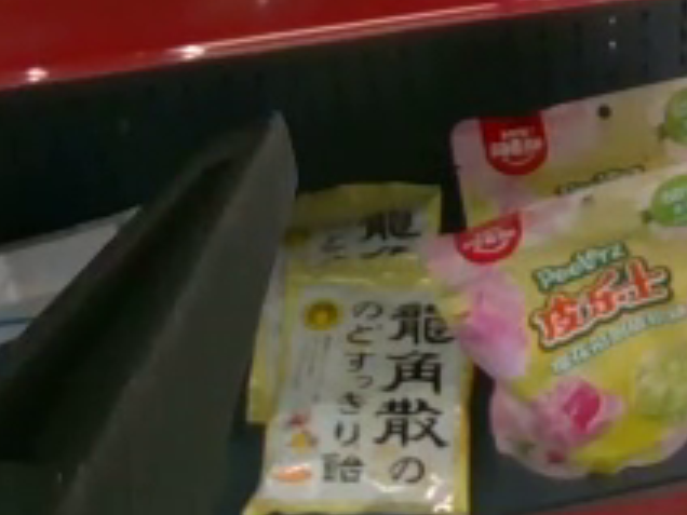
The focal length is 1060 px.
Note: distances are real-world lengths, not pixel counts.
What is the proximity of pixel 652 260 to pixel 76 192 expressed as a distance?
0.47 meters

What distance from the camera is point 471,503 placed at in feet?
2.22

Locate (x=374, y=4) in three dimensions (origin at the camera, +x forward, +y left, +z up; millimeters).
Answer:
(351, -11, 83)

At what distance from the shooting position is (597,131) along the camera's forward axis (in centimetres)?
59.7

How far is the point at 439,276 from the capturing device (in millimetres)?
573

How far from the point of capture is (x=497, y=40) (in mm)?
790

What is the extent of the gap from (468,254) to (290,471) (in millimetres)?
202

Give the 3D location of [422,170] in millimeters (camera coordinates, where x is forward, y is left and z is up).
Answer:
(872, -67, 71)

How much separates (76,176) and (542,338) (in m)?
0.42

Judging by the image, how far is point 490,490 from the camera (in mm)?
681

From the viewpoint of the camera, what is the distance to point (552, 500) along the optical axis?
2.196ft

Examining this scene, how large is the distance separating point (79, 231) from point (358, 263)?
19.0cm

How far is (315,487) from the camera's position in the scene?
0.68m

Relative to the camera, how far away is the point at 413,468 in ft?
2.23

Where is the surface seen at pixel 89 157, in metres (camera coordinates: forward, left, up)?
(0.857, 0.182, 0.076)

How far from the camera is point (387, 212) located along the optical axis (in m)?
0.84
